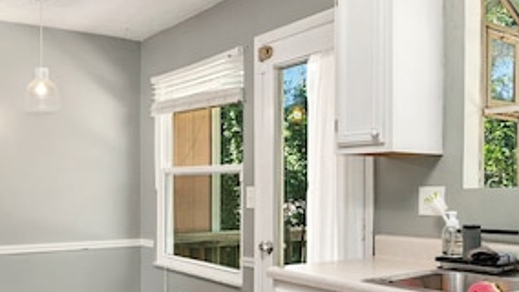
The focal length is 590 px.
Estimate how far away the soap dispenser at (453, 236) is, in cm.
232.6
